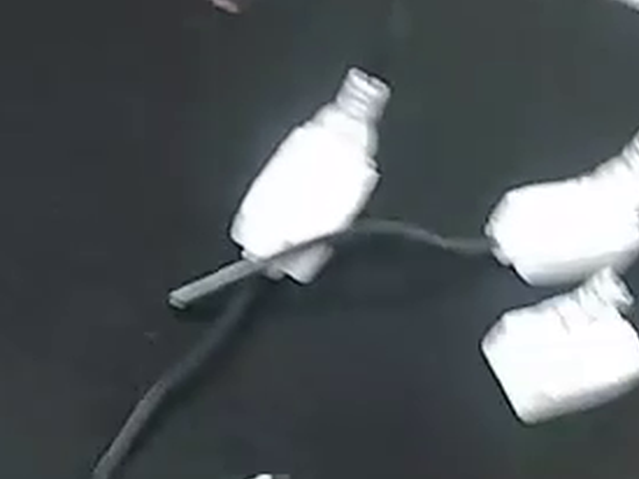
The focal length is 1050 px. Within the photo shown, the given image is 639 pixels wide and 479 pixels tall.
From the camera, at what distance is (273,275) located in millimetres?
340

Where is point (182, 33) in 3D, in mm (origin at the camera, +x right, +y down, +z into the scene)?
(-50, -75, 395)

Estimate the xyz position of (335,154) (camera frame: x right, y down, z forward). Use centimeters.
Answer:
(0.5, -2.7, 34.4)

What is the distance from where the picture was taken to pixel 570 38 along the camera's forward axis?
19.39 inches

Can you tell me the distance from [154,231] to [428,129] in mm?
130

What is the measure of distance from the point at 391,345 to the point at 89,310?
0.098 meters

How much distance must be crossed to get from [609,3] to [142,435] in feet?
1.125

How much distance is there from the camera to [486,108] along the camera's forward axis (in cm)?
43.7

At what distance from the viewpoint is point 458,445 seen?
330 millimetres

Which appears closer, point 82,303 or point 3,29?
point 82,303

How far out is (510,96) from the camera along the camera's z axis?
44.9 centimetres

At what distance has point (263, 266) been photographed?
1.094 feet

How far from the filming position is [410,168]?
0.398 metres

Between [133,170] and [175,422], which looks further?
[133,170]

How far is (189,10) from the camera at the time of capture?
0.405 meters

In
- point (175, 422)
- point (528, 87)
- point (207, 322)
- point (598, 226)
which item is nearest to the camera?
point (175, 422)

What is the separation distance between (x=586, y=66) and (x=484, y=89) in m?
0.067

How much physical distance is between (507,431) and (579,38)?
0.227 m

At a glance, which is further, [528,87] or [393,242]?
[528,87]

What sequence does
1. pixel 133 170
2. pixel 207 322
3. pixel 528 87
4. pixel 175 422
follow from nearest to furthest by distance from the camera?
pixel 175 422 < pixel 207 322 < pixel 133 170 < pixel 528 87

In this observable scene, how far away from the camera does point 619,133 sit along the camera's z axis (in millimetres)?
462

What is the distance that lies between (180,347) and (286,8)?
0.169 metres

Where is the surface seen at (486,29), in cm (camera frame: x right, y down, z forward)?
(7.4, -9.2, 47.1)
